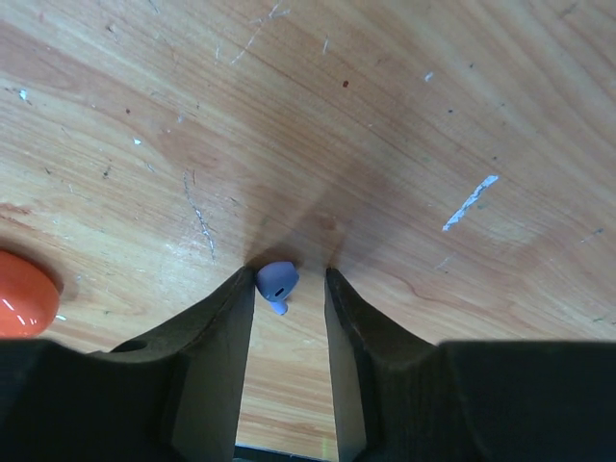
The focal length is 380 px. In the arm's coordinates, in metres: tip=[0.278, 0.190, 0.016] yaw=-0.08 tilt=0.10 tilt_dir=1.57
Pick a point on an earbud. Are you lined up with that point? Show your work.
Earbud: pixel (276, 278)
Going straight down, the gripper lands at: (289, 277)
Error right in the picture ≈ -0.004 m
Error up in the picture ≈ 0.007 m
Picture right, in the arm's axes = (cos(yaw), sin(yaw)) = (cos(-0.08), sin(-0.08)) = (0.997, -0.080)
Picture up, in the arm's axes = (-sin(yaw), cos(yaw)) = (0.080, 0.997)
Move = error right * picture right + error up * picture up = -0.004 * (0.997, -0.080) + 0.007 * (0.080, 0.997) = (-0.003, 0.007) m
New position = tip + move = (0.278, 0.190) + (-0.003, 0.007) = (0.275, 0.197) m
Length of the move = sqrt((-0.003)^2 + 0.007^2) = 0.008 m
Lined up (within 0.02 m)? 0.008 < 0.02, so yes
